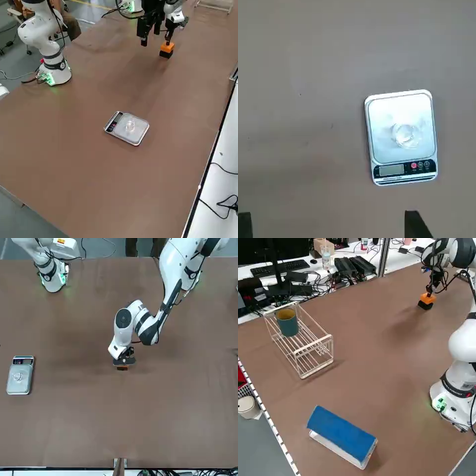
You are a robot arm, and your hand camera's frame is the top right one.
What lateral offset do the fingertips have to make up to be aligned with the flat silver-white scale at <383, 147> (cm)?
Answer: right: 9.0 cm
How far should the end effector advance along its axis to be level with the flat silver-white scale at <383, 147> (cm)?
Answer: 40.7 cm
